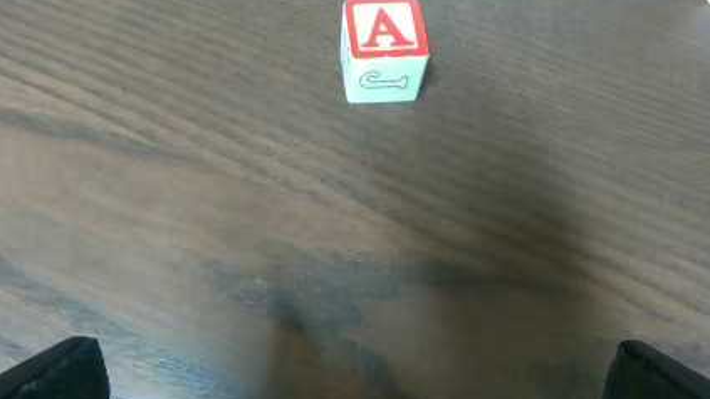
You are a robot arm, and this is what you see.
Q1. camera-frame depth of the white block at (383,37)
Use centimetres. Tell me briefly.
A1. Its depth is about 20.5 cm.

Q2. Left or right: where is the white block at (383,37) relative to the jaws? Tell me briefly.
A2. Pretty sure it's right.

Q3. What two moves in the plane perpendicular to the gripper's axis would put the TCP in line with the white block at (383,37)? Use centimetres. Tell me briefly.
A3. Move 1.2 cm right and 2.8 cm up.

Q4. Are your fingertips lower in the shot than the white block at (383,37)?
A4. Yes.

